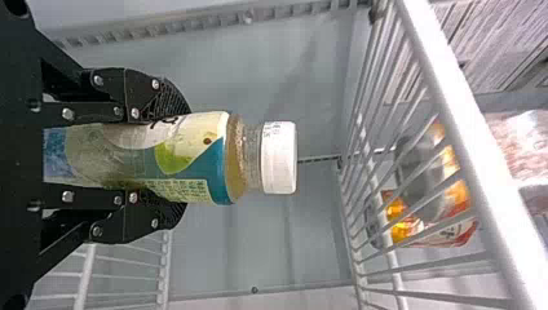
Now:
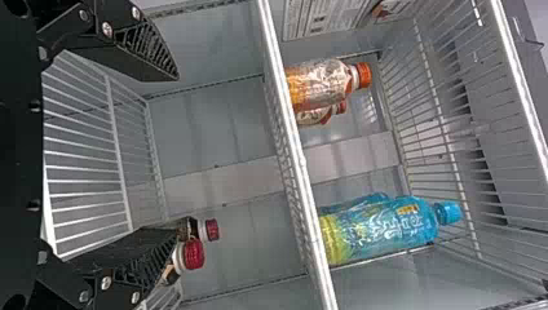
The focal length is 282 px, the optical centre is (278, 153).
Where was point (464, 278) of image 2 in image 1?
out of view
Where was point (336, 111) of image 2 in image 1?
hidden
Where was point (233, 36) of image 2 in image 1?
[311, 86]
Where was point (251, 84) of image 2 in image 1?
[318, 171]
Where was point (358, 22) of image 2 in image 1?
[515, 80]
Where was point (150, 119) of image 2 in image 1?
hidden
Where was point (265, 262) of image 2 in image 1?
out of view
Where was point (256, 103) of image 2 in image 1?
[325, 199]
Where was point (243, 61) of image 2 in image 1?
[316, 133]
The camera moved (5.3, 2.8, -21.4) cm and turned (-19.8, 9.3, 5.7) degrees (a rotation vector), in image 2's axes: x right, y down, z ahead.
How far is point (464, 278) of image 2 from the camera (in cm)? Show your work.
In image 1: out of view, so can't triangulate
Depth by eye ≈ 46.6 cm
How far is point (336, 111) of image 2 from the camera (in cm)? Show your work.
In image 1: hidden, so can't triangulate
Depth by eye ≈ 53.5 cm
